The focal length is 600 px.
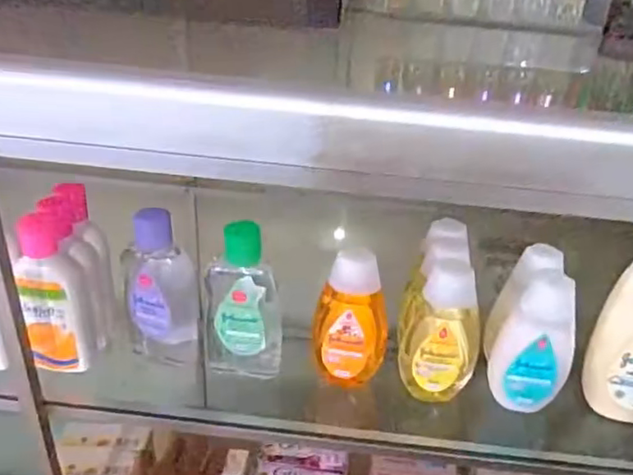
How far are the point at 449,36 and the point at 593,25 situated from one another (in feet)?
0.38

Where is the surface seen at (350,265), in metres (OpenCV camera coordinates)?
(0.024, 0.020, 0.429)

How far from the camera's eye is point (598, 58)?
1.624 feet

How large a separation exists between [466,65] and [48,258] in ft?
1.20

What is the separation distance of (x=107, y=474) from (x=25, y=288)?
261 millimetres

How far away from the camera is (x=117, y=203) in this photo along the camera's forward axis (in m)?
0.75

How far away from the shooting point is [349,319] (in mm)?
438

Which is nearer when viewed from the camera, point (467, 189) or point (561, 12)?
point (467, 189)

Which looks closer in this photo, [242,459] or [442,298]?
[442,298]

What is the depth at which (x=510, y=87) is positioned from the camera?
0.51m

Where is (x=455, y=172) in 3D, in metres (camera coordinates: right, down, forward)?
(0.067, -0.031, 0.285)

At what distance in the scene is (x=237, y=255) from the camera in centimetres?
43.0

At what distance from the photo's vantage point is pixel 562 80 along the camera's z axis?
505 millimetres

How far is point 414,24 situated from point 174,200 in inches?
16.72

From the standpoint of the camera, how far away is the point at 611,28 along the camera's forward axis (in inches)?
19.26

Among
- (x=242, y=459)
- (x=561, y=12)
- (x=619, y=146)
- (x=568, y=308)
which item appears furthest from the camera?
(x=242, y=459)

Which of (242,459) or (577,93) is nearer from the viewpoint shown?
(577,93)

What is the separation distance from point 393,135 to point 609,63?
1.032ft

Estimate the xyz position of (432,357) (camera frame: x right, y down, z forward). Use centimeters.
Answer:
(8.6, 8.9, 44.3)

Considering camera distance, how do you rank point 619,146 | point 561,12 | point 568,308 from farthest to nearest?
point 561,12, point 568,308, point 619,146

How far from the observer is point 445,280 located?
0.43 meters

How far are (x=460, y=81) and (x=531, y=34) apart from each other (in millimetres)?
68

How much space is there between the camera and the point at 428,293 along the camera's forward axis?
0.43 metres
